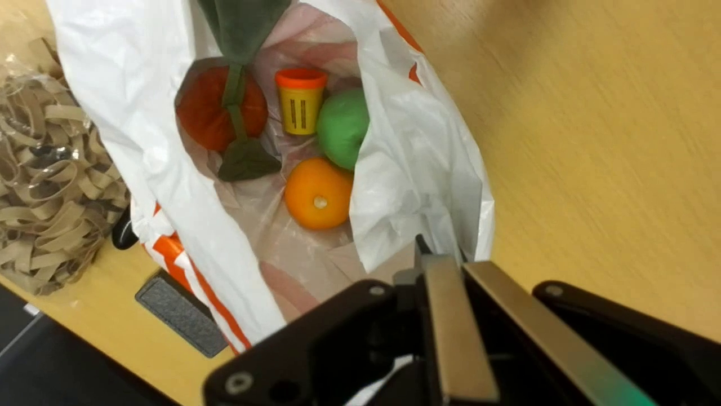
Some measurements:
Prompt: Which way, up or down in the image, would the green fruit at [341, 128] have to slide to end up at the orange fruit at [319, 194]?
Options: down | up
Response: down

Prompt: To get the yellow tub at [301, 110] to the orange fruit at [319, 194], which way does it have to go in the frame: down or up?
Options: up | down
Response: down

